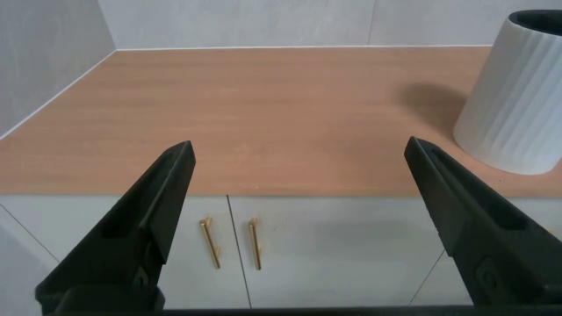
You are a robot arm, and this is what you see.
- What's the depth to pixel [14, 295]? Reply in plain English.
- The distance from the camera to pixel [14, 295] is 54.5 cm.
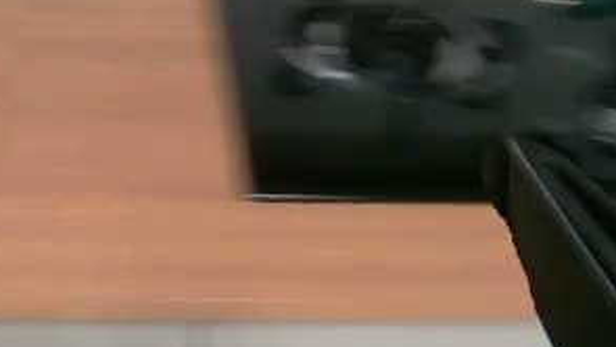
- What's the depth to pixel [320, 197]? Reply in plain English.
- The distance from the camera to pixel [320, 197] is 52.0 cm.
